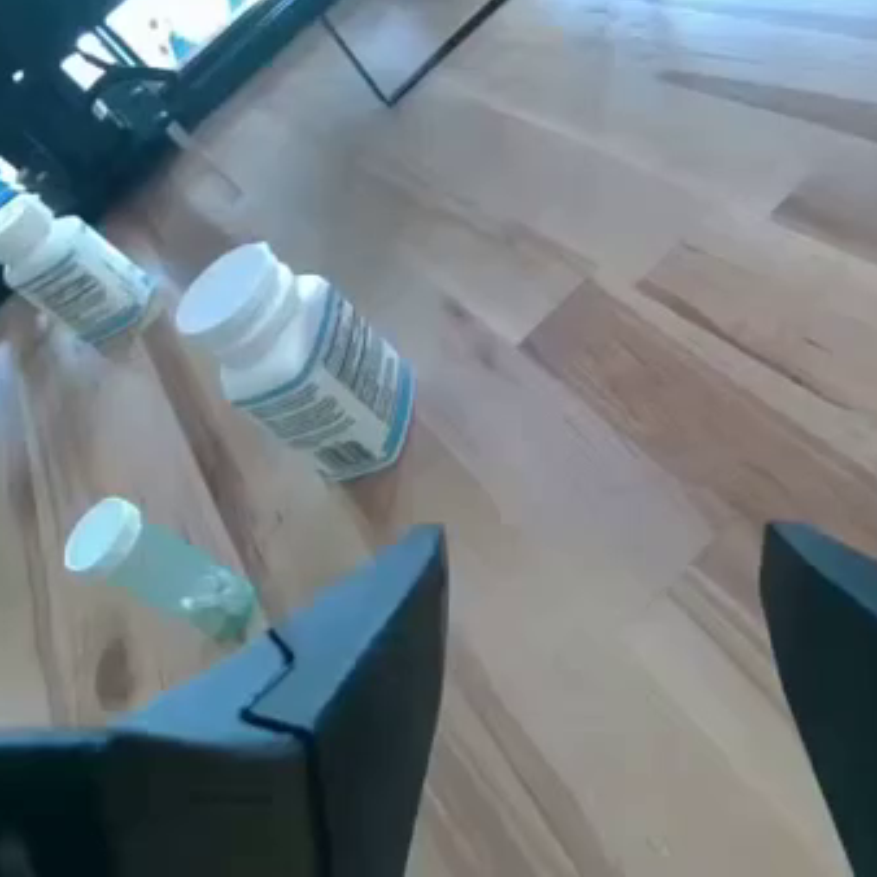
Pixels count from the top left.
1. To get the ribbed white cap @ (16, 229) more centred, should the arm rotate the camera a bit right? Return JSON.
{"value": "no"}
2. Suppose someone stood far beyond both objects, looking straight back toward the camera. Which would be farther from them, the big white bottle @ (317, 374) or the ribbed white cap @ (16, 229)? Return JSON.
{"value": "the big white bottle"}
